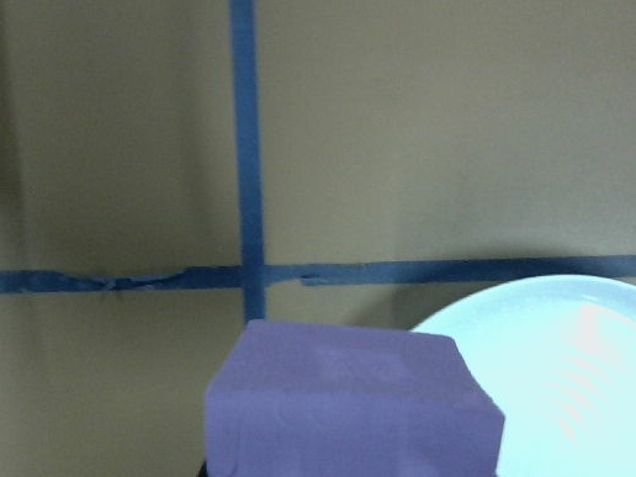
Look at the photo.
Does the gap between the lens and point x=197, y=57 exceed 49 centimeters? no
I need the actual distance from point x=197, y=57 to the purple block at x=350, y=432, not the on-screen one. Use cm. 16.4 centimeters
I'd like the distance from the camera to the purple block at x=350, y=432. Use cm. 12.9 centimeters
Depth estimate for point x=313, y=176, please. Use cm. 24.0 centimeters
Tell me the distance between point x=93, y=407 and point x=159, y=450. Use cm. 3.7 centimeters
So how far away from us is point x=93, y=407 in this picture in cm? 25.4 centimeters
